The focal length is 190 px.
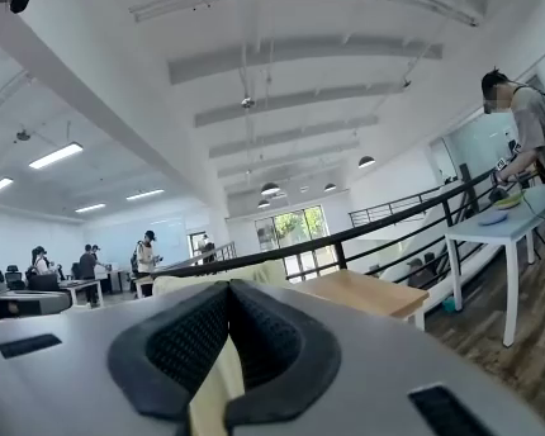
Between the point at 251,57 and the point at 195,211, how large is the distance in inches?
183.68

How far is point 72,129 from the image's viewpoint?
2106 millimetres

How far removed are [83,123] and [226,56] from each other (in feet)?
9.407

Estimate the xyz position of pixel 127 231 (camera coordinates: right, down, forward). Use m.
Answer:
(-4.602, 0.587, 5.107)

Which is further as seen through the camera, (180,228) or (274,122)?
(180,228)

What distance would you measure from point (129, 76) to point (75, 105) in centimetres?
68.3

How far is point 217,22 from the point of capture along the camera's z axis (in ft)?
5.070

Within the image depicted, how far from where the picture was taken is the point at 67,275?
13.694 ft

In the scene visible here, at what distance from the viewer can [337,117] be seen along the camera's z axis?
16.615 feet

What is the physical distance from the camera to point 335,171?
7635 millimetres

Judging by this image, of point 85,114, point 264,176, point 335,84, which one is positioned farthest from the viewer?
point 264,176

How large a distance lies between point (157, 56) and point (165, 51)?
0.127m

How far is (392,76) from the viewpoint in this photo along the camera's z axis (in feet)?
11.909

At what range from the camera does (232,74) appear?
8.406 ft

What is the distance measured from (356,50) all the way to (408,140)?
345.8 cm

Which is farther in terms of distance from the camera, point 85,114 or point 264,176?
point 264,176

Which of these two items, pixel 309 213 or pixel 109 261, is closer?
pixel 109 261

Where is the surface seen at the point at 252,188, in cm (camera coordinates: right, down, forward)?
(-75.8, -116.5, 745.8)

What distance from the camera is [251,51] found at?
218.9cm

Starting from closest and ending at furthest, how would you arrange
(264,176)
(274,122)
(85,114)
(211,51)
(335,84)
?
(85,114) < (211,51) < (335,84) < (274,122) < (264,176)

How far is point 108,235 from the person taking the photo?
494.2 centimetres

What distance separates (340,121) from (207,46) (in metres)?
4.583

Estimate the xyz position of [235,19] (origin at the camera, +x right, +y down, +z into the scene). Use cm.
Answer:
(-33.9, -243.2, 158.6)
